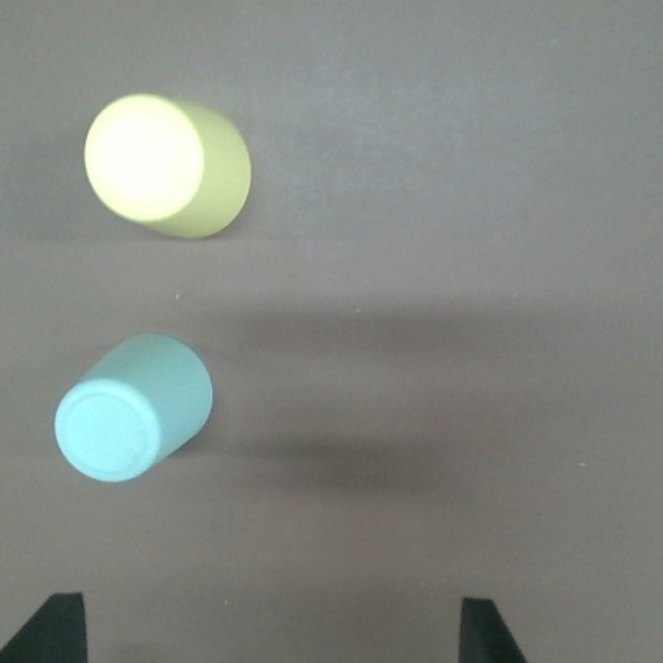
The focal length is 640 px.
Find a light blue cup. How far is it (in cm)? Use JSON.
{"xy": [140, 403], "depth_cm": 32.1}
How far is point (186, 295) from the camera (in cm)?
39.1
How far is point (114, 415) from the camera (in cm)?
32.0
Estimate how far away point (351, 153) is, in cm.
36.7
